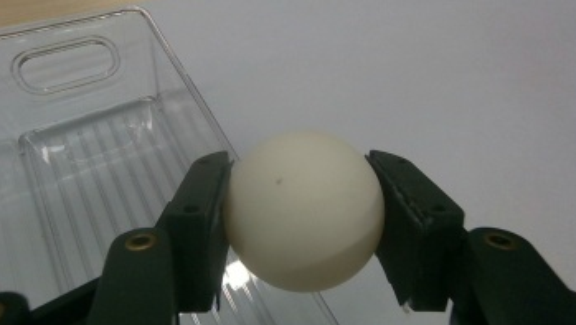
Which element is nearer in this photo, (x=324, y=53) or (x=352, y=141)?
(x=352, y=141)

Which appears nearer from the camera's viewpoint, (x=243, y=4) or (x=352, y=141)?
(x=352, y=141)

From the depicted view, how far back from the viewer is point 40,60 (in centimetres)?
19.2

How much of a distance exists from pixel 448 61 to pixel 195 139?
0.246m

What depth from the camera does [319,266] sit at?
0.080 meters

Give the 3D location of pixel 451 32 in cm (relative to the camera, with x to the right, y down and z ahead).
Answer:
(16.3, -13.1, 36.8)

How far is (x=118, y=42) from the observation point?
0.674ft

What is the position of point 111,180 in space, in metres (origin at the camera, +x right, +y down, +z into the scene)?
(-0.110, 0.011, 0.216)

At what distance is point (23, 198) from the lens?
0.200 metres

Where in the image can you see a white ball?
(304,210)

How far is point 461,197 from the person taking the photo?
0.262 meters

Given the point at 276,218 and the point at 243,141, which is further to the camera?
the point at 243,141

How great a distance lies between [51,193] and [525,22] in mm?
476

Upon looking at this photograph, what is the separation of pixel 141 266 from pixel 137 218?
0.161 m

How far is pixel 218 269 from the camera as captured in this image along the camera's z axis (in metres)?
0.081

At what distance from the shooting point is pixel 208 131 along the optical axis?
0.250 m

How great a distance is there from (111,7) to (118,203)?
191mm

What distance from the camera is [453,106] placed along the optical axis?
0.311 m

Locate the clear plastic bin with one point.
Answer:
(80,165)
